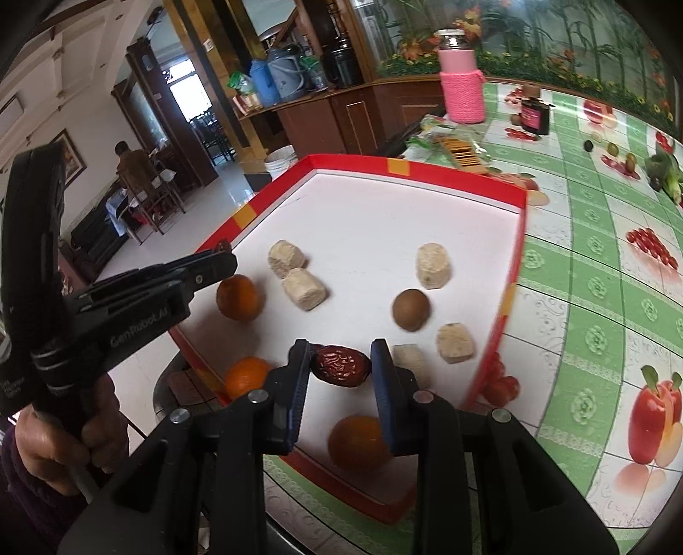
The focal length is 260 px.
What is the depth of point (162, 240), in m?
2.39
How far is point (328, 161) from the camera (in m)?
0.30
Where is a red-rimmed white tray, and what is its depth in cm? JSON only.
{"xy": [447, 173], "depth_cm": 22.4}
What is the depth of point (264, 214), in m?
0.29
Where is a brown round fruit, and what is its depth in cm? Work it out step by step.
Position in the image: (411, 308)
Edge pixels: (398, 326), (423, 292)
Apparent span = √((423 − 398)² + (326 − 292)²) = 42 px
Physical span ≈ 2.5 cm
Distance from the camera = focal length × physical span ÷ apparent span = 260 × 2.5 ÷ 42 = 15.5 cm
